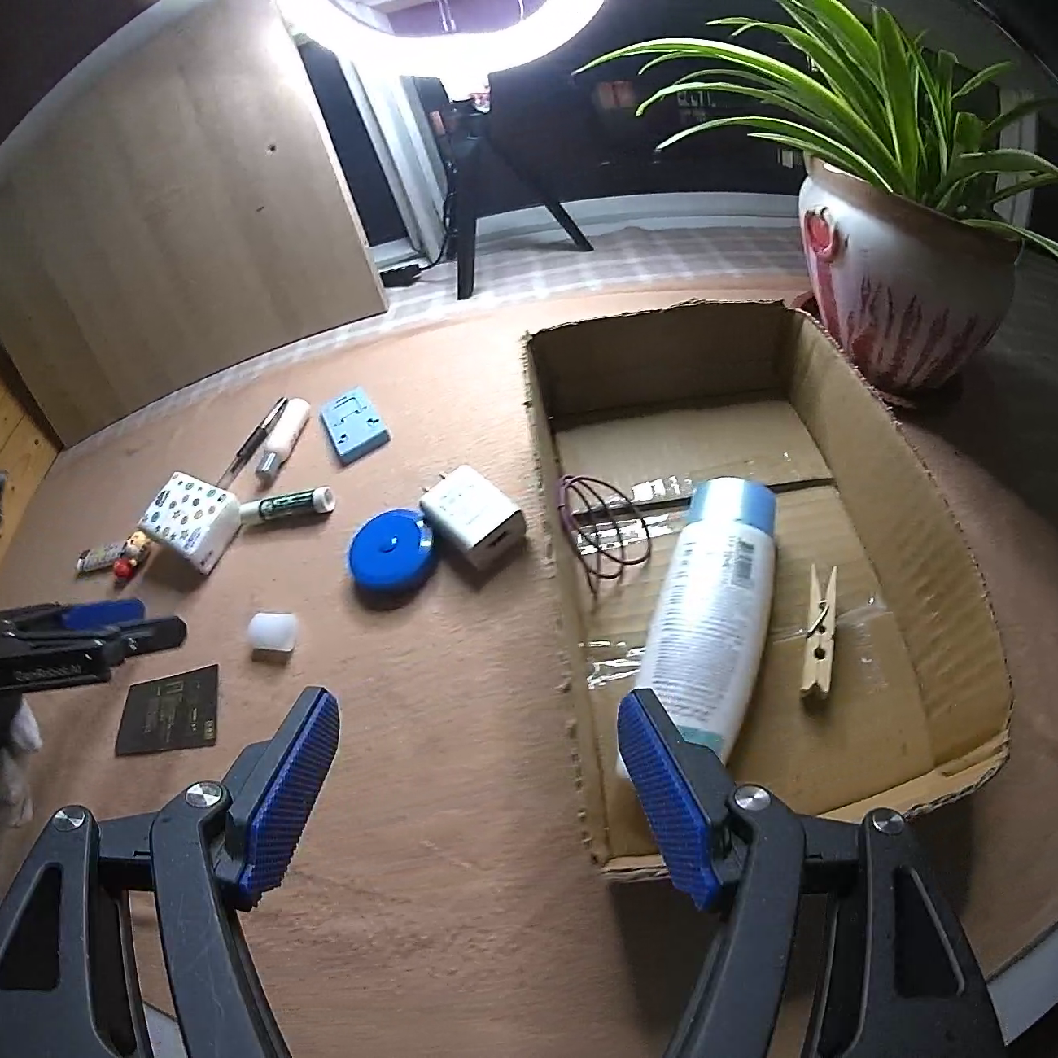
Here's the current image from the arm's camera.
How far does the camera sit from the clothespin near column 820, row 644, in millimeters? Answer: 171 mm.
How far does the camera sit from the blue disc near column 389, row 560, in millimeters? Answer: 263 mm.
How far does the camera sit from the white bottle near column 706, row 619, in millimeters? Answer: 177 mm.
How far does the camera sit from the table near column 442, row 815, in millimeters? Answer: 199 mm.
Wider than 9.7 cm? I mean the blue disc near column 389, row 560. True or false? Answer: False.
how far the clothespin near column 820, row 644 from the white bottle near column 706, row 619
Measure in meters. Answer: 0.056 m.
